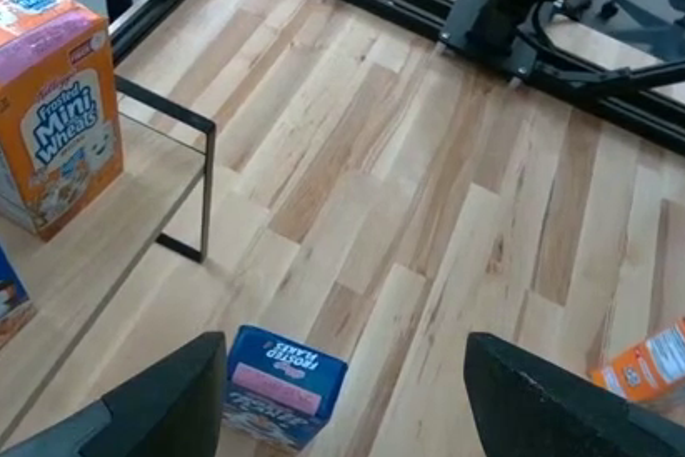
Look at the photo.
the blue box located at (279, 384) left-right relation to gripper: left
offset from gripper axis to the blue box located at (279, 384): left by 2.5 centimetres; down by 12.4 centimetres
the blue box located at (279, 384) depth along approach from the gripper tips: 18.5 centimetres
